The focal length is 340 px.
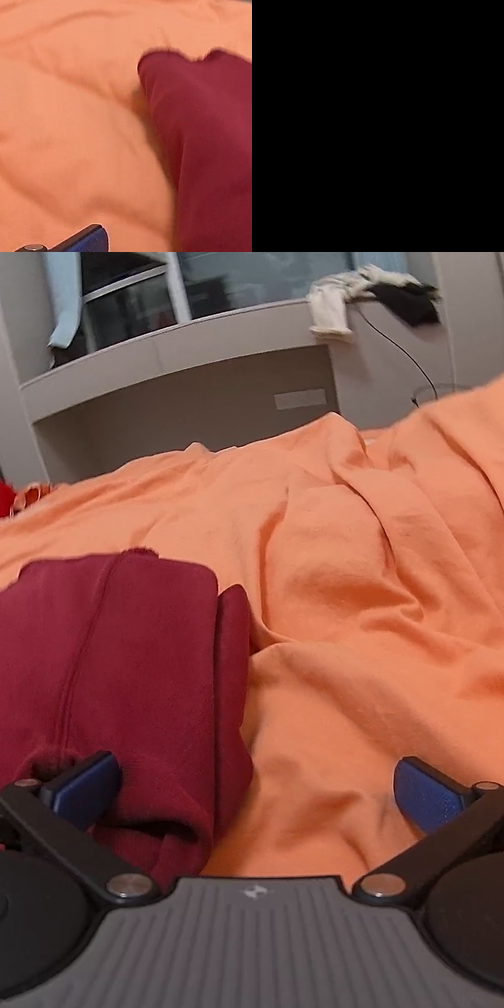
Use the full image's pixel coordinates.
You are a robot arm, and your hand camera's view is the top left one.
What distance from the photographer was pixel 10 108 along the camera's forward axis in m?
0.23

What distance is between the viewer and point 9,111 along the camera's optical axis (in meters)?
0.23

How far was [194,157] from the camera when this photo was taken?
0.19 meters

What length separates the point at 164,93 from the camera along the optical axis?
235 mm

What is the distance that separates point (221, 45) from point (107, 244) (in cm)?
32.4

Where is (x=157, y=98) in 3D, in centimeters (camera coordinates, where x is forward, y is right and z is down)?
(24.1, 2.1, -1.9)

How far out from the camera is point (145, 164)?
0.720ft

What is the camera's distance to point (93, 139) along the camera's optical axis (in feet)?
0.74

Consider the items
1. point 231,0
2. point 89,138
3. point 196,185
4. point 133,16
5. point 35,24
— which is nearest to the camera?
point 196,185

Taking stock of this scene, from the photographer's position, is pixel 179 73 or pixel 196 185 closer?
pixel 196 185

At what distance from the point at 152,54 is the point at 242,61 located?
0.09m

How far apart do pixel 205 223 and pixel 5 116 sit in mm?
144

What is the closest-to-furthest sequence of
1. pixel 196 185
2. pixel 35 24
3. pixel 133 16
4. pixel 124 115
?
pixel 196 185 < pixel 124 115 < pixel 35 24 < pixel 133 16

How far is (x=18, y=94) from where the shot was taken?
246 millimetres

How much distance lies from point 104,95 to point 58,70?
4.9cm

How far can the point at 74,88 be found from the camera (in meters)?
0.27

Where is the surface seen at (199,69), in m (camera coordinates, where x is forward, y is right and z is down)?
(0.268, 0.057, -0.045)

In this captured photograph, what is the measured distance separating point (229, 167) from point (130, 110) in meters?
0.11

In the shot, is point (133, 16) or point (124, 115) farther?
point (133, 16)

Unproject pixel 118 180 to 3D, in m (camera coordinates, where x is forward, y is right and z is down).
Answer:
(0.203, -0.005, 0.032)

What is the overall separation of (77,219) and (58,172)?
32 mm

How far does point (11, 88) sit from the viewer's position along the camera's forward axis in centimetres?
25.0
